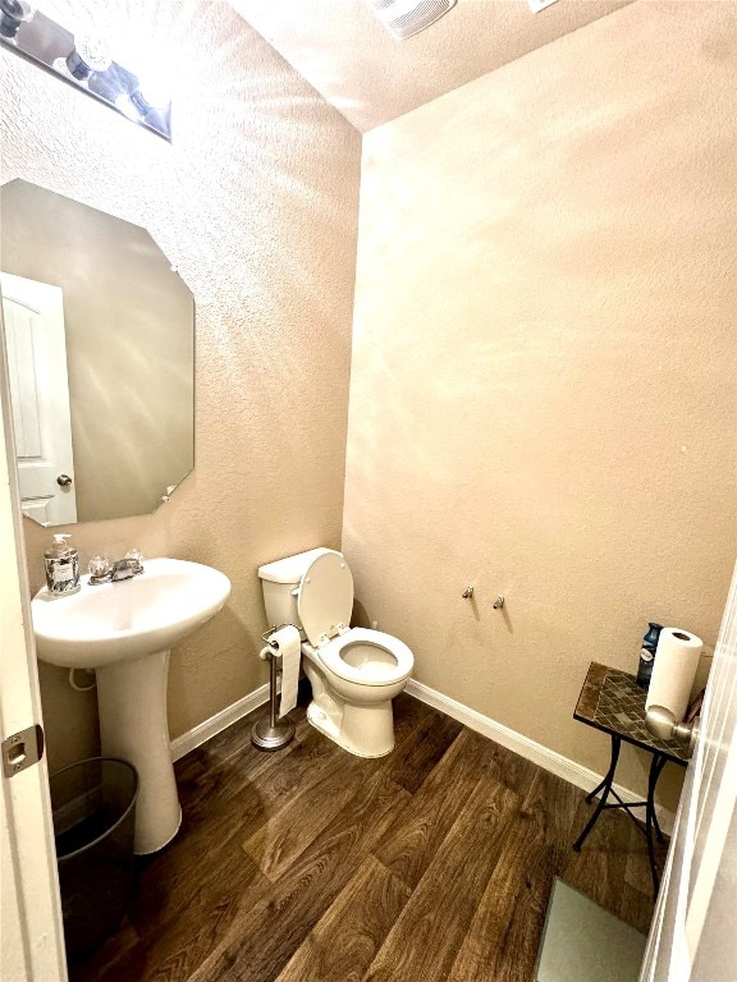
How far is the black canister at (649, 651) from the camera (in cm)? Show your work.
Edges: (655, 623), (640, 687)
Real size ≈ 22.1 cm
Size in pixels = √((655 - 640)² + (687 - 623)²) = 66 px
Focal length ≈ 390 px
Depth = focal length · real size / size in pixels = 390 · 22.1 / 66 = 130.6 cm
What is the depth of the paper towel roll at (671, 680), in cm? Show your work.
Edges: (684, 630), (663, 711)
Real size ≈ 25.1 cm
Size in pixels = √((684 - 663)² + (711 - 630)²) = 84 px
Depth = focal length · real size / size in pixels = 390 · 25.1 / 84 = 116.5 cm
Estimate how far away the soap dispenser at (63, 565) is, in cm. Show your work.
Edges: (59, 533), (63, 595)
Real size ≈ 17.3 cm
Size in pixels = √((63 - 59)² + (595 - 533)²) = 62 px
Depth = focal length · real size / size in pixels = 390 · 17.3 / 62 = 108.8 cm
